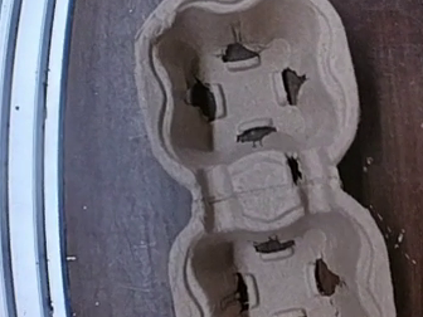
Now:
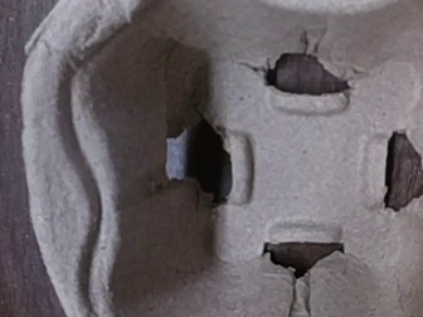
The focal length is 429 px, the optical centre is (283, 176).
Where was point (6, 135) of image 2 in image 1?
[112, 94]
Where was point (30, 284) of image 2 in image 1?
[118, 180]
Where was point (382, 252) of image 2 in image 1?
[310, 122]
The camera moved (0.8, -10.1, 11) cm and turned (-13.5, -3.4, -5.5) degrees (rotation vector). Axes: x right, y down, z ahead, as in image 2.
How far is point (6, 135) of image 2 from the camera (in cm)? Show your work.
In image 1: (112, 94)
Lens distortion: too large to triangulate
Depth ≈ 11.8 cm
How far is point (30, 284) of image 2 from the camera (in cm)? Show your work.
In image 1: (118, 180)
Lens distortion: too large to triangulate
Depth ≈ 12.8 cm
